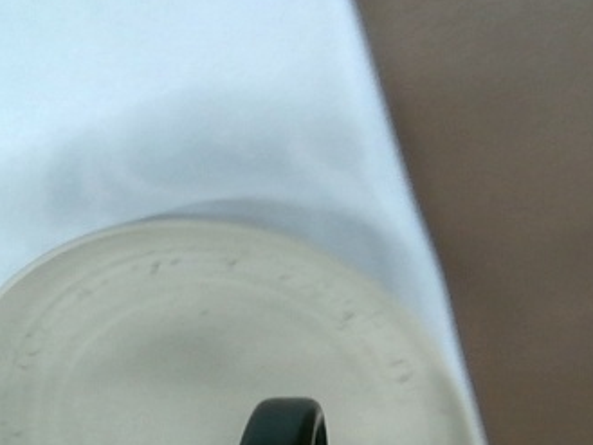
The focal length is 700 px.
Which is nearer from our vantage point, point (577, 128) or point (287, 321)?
point (577, 128)

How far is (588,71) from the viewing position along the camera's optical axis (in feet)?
0.841

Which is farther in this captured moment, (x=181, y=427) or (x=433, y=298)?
(x=181, y=427)

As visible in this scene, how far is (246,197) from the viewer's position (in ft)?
0.917

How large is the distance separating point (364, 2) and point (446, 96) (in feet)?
0.151

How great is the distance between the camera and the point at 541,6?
254 millimetres

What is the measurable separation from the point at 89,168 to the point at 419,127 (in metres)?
0.133

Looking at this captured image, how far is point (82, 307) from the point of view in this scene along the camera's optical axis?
29.3 centimetres

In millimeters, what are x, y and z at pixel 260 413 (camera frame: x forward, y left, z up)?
(174, 9, -48)

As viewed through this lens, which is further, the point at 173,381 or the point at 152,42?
the point at 173,381

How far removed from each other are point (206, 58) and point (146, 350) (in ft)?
0.405

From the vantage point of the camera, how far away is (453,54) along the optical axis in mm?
262

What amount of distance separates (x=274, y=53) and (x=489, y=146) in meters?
0.089

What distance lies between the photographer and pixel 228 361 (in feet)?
0.960

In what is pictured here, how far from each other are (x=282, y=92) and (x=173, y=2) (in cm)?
5.2

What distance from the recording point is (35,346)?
0.299 metres

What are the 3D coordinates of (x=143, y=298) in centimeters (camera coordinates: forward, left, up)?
(29.1, 6.3, -3.2)

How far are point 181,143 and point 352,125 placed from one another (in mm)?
68

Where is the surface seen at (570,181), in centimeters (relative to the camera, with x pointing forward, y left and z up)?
(26.6, -10.6, 1.6)

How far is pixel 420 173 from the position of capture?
273 mm

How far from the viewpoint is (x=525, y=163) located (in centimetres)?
26.7
